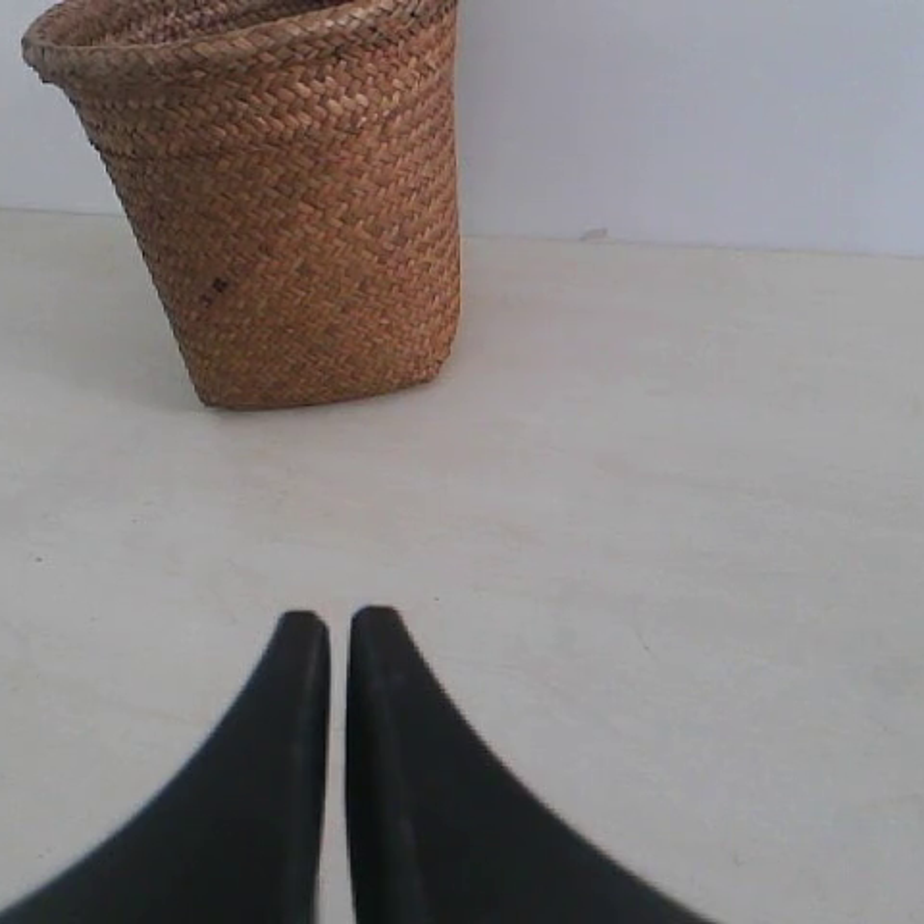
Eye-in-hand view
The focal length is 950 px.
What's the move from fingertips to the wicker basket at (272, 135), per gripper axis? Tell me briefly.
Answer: It's 1.2 inches to the left, 1.6 inches up and 15.5 inches forward.
